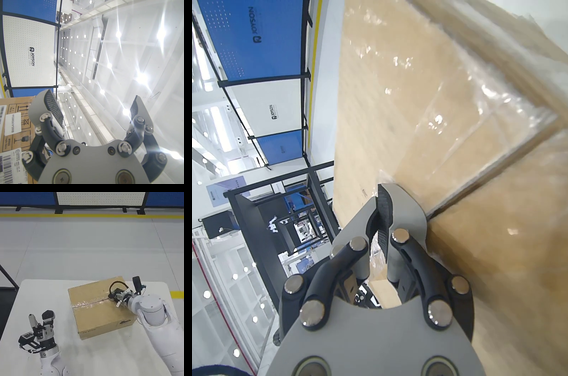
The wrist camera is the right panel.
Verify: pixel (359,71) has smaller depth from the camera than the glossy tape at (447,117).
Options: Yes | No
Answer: No
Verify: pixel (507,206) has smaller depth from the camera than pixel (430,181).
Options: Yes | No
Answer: Yes
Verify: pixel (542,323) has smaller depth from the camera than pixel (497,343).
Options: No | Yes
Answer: Yes
